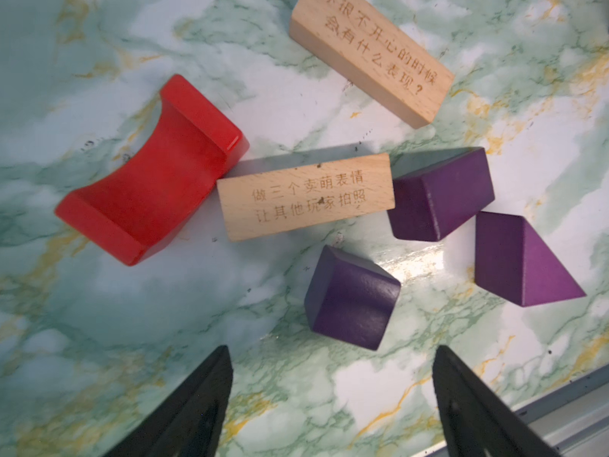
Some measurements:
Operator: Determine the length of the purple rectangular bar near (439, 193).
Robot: approx. 6.2 centimeters
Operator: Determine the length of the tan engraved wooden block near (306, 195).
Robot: approx. 7.6 centimeters
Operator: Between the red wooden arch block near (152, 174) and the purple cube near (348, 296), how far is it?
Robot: approx. 9.2 centimeters
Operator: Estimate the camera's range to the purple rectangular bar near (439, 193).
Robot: approx. 11.9 centimeters
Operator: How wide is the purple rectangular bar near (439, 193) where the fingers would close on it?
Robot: approx. 3.1 centimeters
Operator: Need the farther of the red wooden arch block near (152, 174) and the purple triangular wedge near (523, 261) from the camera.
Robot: the purple triangular wedge
